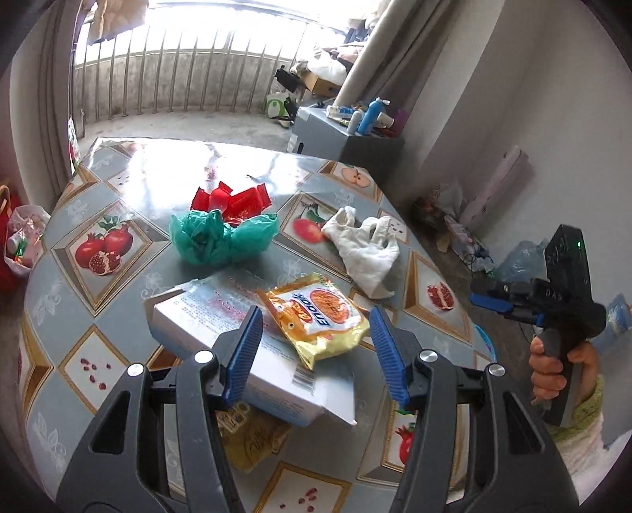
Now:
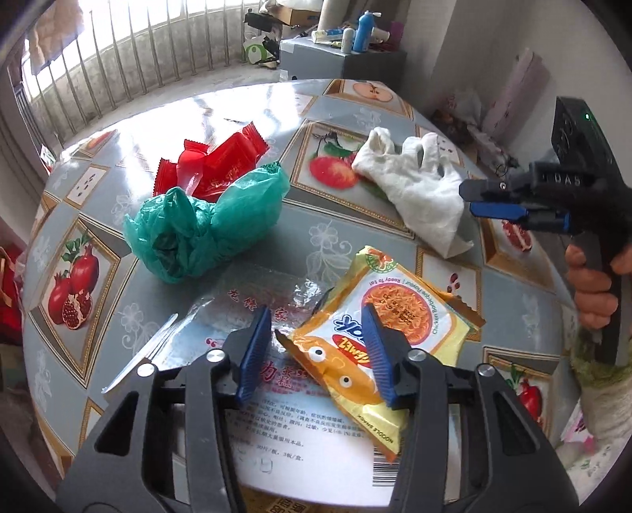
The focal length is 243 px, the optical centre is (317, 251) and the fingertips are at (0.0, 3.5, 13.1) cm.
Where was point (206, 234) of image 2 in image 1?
[226, 242]
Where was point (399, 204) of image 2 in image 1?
[345, 258]
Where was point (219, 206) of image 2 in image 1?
[238, 228]
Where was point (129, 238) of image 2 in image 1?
[173, 229]
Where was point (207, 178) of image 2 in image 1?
[228, 211]
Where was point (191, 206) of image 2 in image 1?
[222, 223]
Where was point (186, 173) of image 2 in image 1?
[215, 202]
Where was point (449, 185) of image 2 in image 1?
[387, 253]
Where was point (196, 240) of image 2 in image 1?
[220, 243]
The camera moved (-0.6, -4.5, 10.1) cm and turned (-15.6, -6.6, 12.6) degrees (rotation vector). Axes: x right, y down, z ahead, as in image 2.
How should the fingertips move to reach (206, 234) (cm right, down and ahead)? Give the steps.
Match in image 1: (226, 242)
Lens distortion: small
Corrected for the turn = (226, 242) rotated by (15.6, 6.6, -12.6) degrees = (247, 193)
Shift in x = 247 − 206 = 41 px
Pixels from centre = 247 − 317 = -70 px
Depth = (focal length × move right − pixels from centre × move ahead) / shift = (243 × (-0.6) − (-70) × 10.1) / 41 = (-145.8 − (-707)) / 41 = 561.2 / 41 = 13.7 cm
Right of the camera ≈ -6.7 cm
Down from the camera ≈ -1.0 cm
Offset = (right, down, depth) − fingertips = (-6.7, -1.0, 13.7) − (0.0, 3.5, 13.1) = (-6.7, -4.5, 0.6) cm
Is that point where the fingertips would close? no
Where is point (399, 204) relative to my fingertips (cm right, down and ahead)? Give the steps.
Match in image 1: (345, 258)
Lens distortion: too large to triangulate
Estimated depth ≈ 19.3 cm
Right of the camera ≈ 6.8 cm
Down from the camera ≈ -4.0 cm
Offset = (right, down, depth) − fingertips = (6.8, -4.0, 19.3) − (0.0, 3.5, 13.1) = (6.8, -7.5, 6.2) cm
Is that point where the fingertips would close? no
